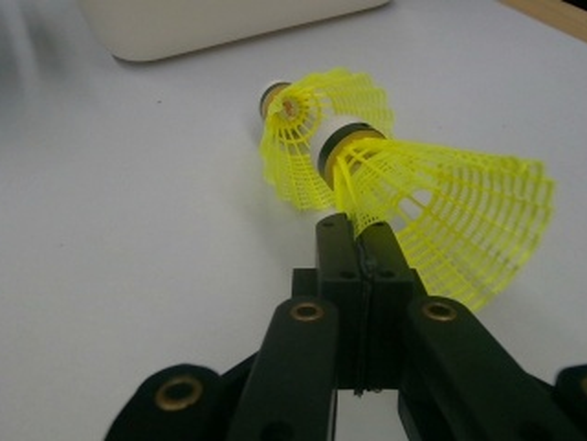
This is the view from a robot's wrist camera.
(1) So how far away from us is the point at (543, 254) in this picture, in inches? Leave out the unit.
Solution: 6.7
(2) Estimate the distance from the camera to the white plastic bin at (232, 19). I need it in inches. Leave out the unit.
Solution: 10.9
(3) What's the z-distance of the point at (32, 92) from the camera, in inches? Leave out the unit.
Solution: 10.5
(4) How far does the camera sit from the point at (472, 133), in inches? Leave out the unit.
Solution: 8.8
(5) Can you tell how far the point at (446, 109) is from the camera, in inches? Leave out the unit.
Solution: 9.4
